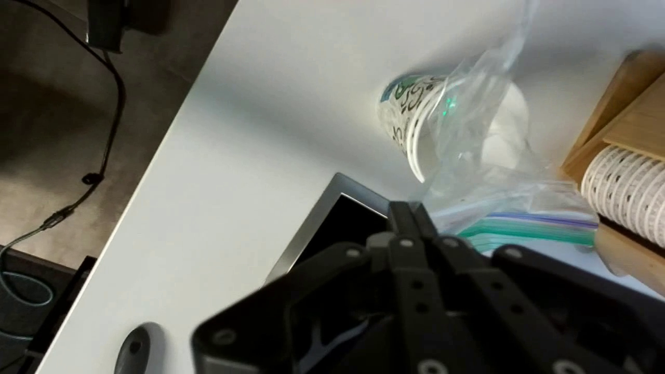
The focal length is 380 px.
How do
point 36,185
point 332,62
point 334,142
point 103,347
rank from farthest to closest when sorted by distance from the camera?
point 36,185 > point 103,347 > point 334,142 > point 332,62

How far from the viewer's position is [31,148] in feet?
3.286

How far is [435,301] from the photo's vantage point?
0.092 meters

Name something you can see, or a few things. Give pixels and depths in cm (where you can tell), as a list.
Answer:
- clear plastic bag (530,229)
- patterned paper cup (408,111): 27.5 cm

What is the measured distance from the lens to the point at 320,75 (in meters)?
0.340

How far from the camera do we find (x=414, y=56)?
0.354 metres

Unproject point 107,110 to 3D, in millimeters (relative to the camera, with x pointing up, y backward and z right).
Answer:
(206, -1007, -602)

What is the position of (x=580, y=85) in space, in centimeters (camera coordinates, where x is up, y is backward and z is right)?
(11.0, -41.1, 26.4)

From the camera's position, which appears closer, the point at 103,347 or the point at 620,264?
the point at 103,347

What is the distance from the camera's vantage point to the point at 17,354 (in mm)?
1176

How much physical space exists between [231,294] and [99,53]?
0.855 m

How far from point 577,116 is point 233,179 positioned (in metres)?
0.379

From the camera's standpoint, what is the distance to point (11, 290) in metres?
1.097

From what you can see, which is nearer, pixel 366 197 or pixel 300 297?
pixel 300 297

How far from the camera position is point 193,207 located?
361 millimetres

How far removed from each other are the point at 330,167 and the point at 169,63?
2.680ft

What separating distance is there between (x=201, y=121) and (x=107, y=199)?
3.082 ft

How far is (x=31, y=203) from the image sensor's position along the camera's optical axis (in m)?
1.049
